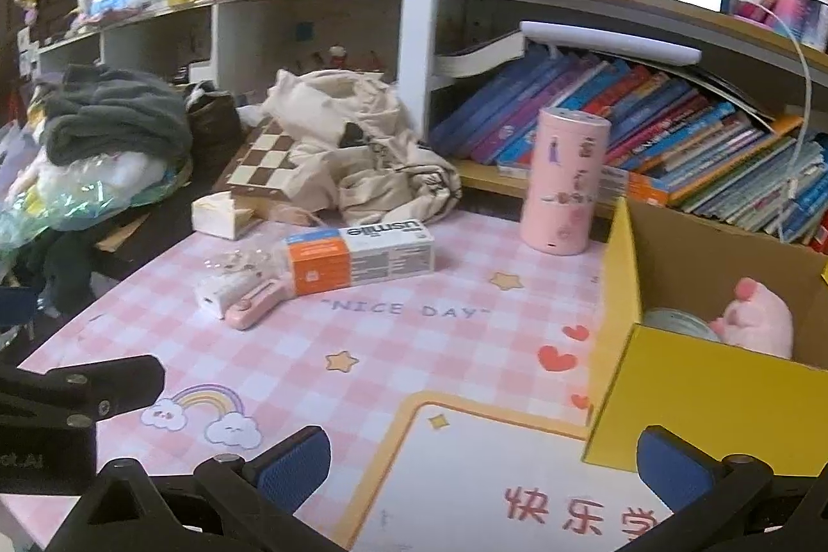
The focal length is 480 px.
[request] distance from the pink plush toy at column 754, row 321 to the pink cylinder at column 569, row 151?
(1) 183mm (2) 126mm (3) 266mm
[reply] (3)
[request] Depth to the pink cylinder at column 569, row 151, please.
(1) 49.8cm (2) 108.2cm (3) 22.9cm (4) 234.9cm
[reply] (1)
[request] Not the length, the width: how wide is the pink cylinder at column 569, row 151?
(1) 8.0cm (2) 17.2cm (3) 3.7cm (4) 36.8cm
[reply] (1)
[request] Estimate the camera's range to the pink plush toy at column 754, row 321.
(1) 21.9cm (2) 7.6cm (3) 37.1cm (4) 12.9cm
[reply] (3)
